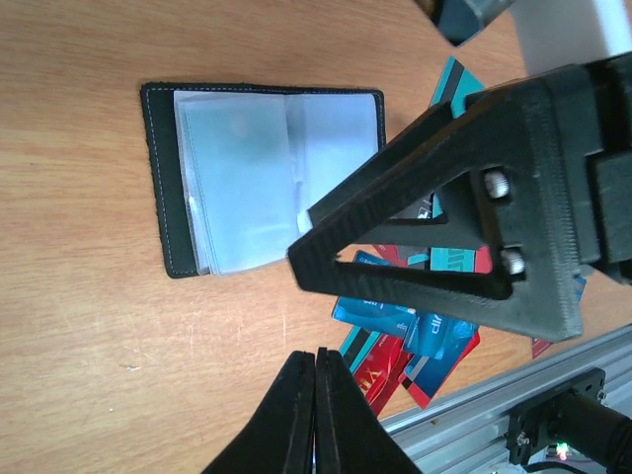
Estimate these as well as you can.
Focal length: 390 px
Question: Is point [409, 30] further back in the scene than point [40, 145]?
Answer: yes

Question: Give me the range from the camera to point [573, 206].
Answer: 3.6 inches

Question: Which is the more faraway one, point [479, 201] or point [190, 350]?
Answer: point [190, 350]

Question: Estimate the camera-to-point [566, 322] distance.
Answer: 3.9 inches

